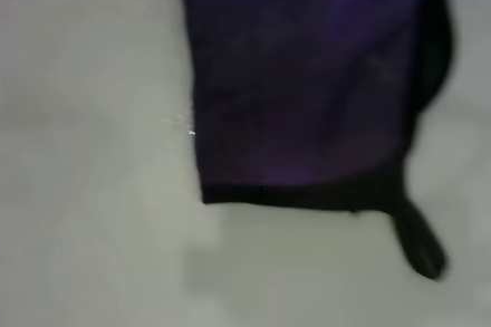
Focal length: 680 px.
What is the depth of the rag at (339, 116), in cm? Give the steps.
Actual span ~ 11.1 cm
Edges: (194, 116), (420, 116)
Apparent span = 420 - 194 = 226 px
Depth = focal length * actual span / apparent span = 680 * 11.1 / 226 = 33.4 cm
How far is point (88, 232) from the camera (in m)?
0.331
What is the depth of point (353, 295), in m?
0.346
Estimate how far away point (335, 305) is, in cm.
34.6
